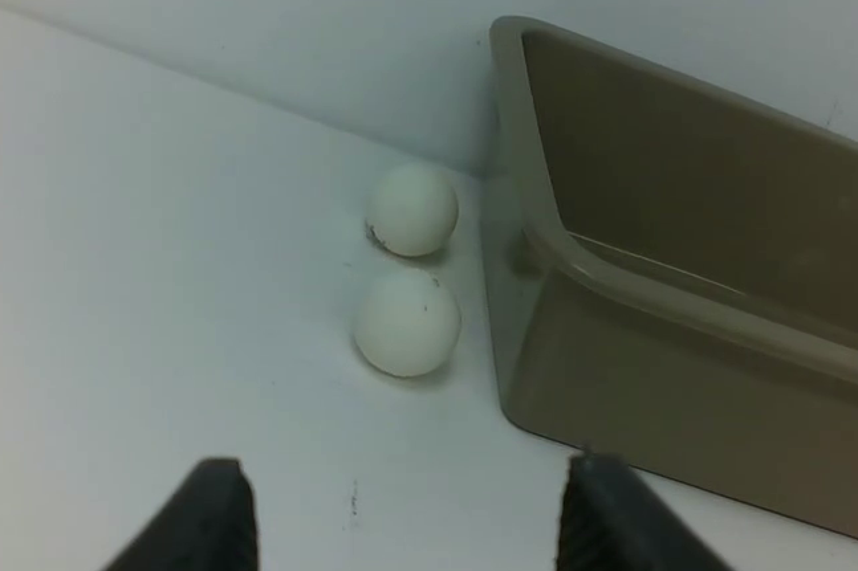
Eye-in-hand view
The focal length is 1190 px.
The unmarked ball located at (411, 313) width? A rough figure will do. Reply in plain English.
Around 4 cm across.
